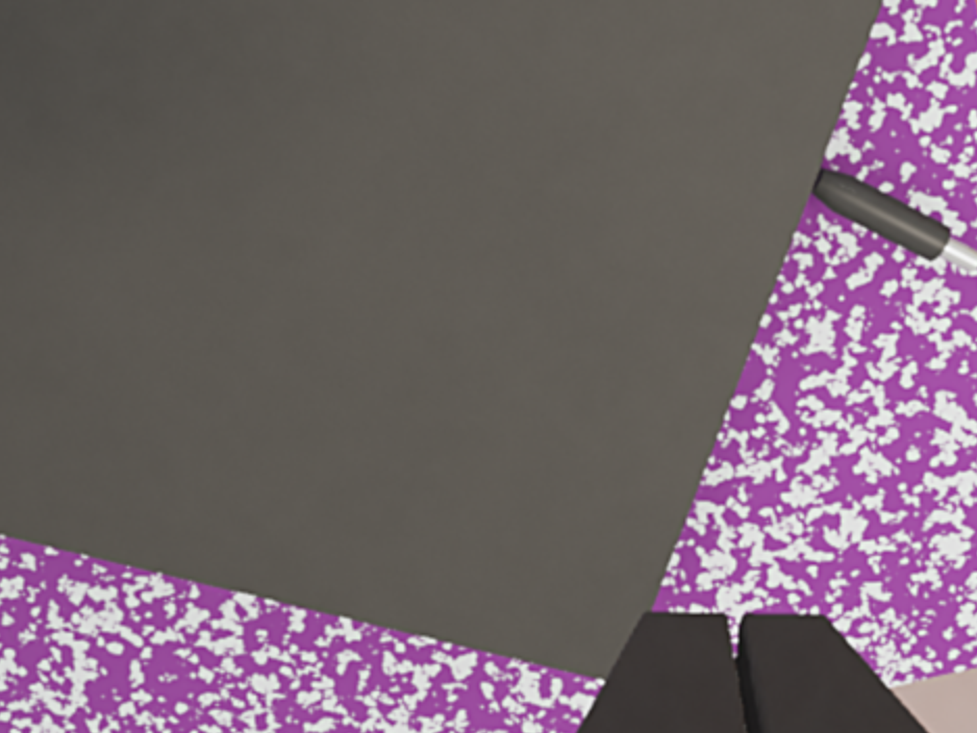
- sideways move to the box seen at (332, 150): 6.9 cm left
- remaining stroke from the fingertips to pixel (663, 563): 15.8 cm
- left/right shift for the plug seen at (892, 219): 5.6 cm right
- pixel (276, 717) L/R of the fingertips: left
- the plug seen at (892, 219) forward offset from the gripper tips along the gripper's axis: 17.9 cm
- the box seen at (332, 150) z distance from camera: 24.0 cm
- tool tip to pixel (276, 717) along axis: 18.8 cm
